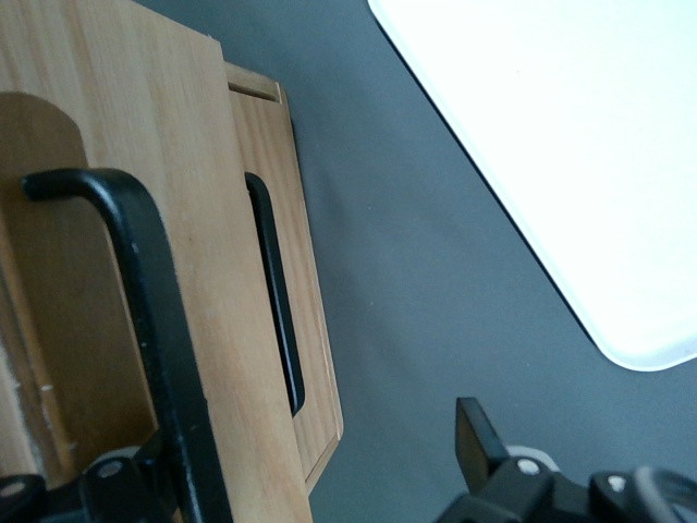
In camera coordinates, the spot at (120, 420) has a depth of 13.7 cm.
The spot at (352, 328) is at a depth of 40.7 cm.
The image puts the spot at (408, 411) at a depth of 40.6 cm.
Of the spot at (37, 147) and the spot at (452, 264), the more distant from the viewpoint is the spot at (452, 264).
